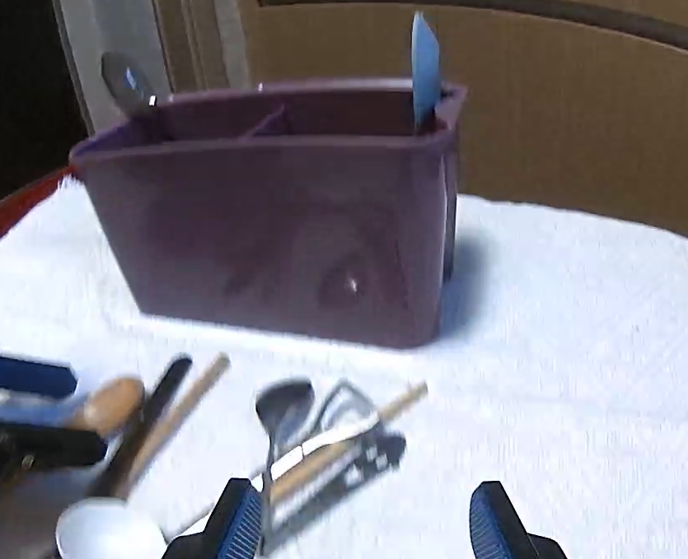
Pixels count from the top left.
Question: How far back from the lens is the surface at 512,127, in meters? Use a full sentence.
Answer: Looking through the camera, the surface at 512,127 is about 0.689 meters away.

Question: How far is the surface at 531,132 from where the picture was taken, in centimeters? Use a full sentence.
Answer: The surface at 531,132 has a depth from the camera of 66.9 centimeters.

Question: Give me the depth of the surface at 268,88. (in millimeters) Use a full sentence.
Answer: The distance from the camera to the surface at 268,88 is 264 millimeters.

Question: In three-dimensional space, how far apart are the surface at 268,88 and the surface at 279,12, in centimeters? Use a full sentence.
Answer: Taking depth into account, the surface at 268,88 and the surface at 279,12 are 77.7 centimeters apart.

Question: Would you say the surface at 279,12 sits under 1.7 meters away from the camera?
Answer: Yes

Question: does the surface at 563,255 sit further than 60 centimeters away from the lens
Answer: No

